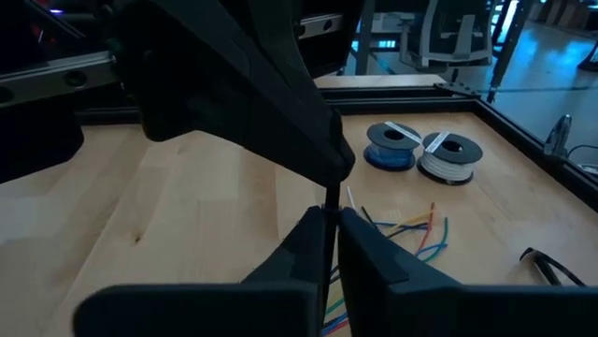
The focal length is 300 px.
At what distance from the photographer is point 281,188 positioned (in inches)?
13.65

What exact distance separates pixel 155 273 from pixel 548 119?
2.92m

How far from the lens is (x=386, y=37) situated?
231.3 centimetres

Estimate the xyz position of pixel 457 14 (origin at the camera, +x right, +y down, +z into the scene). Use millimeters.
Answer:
(939, -934, 1800)

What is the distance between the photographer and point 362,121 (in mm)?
483

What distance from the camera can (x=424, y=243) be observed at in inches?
11.27

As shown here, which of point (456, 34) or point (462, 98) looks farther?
point (456, 34)

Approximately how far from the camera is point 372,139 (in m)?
0.37

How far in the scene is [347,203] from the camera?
1.082 feet

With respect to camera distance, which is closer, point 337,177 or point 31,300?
point 337,177

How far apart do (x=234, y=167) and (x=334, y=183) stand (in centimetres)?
28.6

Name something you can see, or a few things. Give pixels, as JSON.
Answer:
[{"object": "coloured wires", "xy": [411, 229]}]

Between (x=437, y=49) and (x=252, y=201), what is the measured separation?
1981 millimetres

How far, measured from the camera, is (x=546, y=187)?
35.9 centimetres

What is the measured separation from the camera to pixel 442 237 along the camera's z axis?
0.29 m

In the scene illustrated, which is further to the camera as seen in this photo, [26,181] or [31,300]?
[26,181]

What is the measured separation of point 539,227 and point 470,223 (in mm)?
72

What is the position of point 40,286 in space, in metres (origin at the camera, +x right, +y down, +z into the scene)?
(-0.212, 0.096, 0.241)
